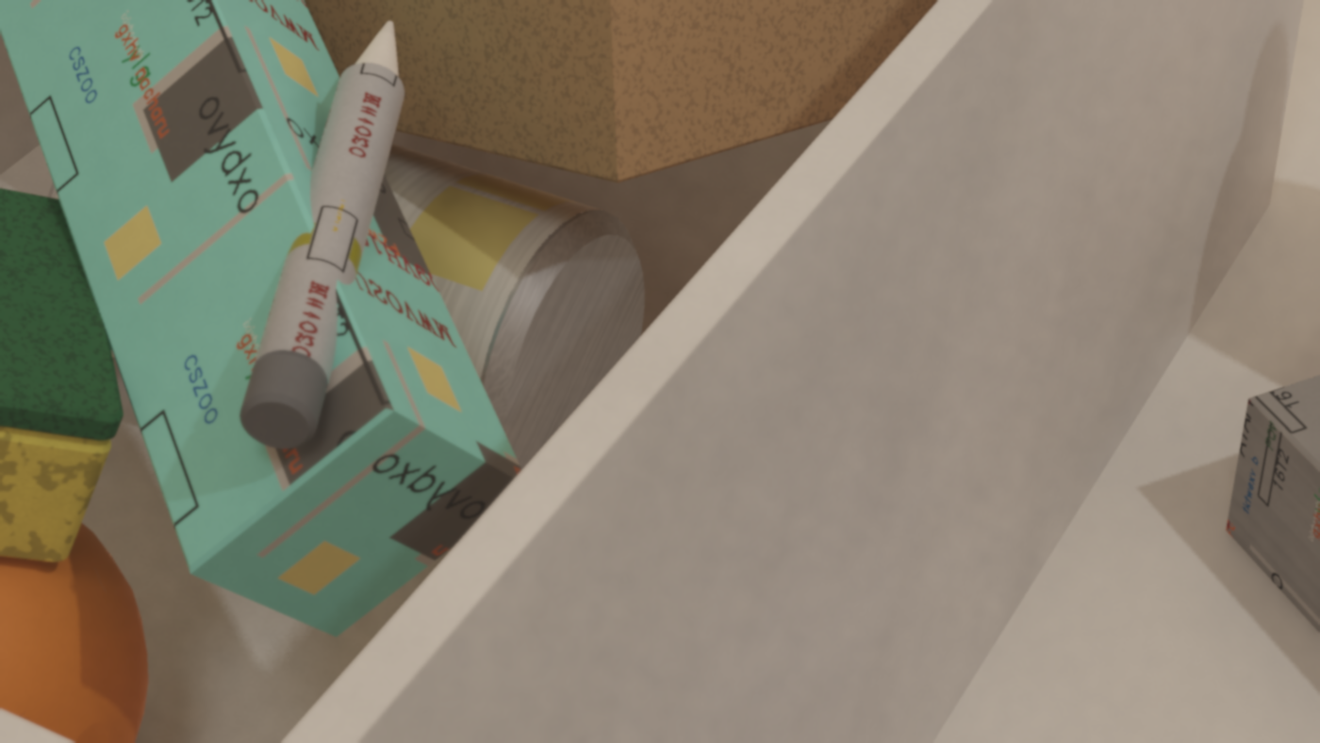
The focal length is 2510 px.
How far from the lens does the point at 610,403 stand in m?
0.320

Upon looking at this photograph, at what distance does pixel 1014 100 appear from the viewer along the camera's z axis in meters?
0.418

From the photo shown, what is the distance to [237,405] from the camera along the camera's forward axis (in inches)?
16.34

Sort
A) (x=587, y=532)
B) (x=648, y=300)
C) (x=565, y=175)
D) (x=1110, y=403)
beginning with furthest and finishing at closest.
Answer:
(x=565, y=175) > (x=648, y=300) > (x=1110, y=403) > (x=587, y=532)

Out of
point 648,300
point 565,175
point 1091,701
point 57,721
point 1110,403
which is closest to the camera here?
point 57,721

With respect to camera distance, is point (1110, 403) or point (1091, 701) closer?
point (1091, 701)

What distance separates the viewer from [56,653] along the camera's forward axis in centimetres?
43.6

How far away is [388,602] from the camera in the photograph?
0.529m

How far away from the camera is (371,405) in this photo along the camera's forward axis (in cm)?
39.9

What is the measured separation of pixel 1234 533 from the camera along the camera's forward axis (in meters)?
0.541

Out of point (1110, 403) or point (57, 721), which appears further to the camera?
point (1110, 403)

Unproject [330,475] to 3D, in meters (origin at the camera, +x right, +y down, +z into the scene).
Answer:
(-0.053, 0.017, 0.403)

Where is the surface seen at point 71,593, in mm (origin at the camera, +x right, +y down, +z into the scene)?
(-104, 39, 443)

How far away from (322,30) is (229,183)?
10.2 centimetres

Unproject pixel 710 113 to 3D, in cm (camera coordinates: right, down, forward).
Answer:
(1.0, -5.0, 49.1)

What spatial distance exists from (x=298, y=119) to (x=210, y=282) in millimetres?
39

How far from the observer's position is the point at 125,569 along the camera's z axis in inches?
21.18

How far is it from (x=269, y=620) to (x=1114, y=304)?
0.618ft

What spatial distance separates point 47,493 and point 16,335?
0.027 m

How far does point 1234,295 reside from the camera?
1.995 feet

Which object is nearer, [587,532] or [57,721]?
[587,532]

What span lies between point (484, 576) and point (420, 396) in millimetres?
118

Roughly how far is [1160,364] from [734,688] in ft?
0.747
